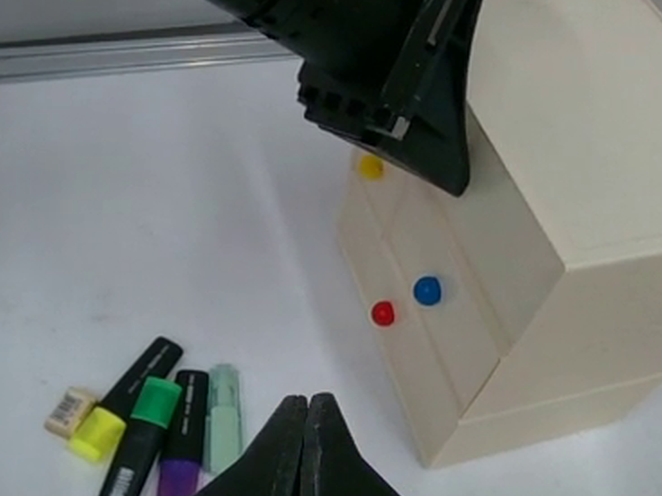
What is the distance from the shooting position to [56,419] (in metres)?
0.47

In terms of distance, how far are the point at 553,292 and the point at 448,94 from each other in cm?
10.8

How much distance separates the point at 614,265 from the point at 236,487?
0.27 metres

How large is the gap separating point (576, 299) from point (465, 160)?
92 millimetres

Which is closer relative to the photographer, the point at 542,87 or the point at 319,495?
the point at 319,495

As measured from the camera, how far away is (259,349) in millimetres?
543

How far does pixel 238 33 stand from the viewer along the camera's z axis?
812 mm

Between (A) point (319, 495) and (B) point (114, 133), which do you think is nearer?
(A) point (319, 495)

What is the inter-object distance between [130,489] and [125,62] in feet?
1.56

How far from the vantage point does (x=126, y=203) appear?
0.62 meters

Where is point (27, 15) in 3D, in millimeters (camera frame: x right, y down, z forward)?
(-329, -251, 797)

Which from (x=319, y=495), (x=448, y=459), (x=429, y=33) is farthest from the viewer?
(x=448, y=459)

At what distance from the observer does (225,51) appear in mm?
780

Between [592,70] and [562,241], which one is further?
[592,70]

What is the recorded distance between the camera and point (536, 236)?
33.3cm

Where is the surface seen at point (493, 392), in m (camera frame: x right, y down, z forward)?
(0.095, 0.085, 0.409)

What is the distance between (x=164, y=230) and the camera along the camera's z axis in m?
0.60

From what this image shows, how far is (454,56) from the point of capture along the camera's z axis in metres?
0.34

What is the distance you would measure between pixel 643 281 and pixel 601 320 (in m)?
0.03

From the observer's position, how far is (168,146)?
0.67 metres

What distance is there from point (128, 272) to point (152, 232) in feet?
0.15

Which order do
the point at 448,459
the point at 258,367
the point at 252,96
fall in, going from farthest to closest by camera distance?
1. the point at 252,96
2. the point at 258,367
3. the point at 448,459

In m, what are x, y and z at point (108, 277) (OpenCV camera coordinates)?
(-0.176, 0.024, 0.566)
